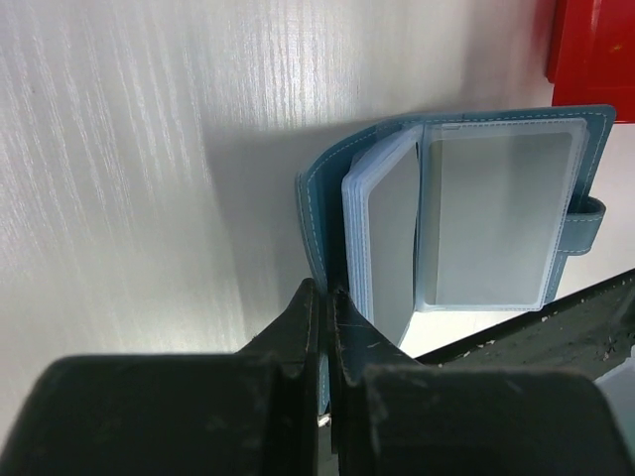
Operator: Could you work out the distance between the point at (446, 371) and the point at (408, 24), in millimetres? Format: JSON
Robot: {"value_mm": 145}
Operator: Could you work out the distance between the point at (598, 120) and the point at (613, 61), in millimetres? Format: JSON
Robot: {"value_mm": 24}
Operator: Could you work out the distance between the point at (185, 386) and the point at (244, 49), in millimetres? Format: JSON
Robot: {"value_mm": 116}
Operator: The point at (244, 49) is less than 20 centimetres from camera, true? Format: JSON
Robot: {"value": true}
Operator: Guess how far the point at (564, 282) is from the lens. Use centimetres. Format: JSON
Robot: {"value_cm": 28.1}
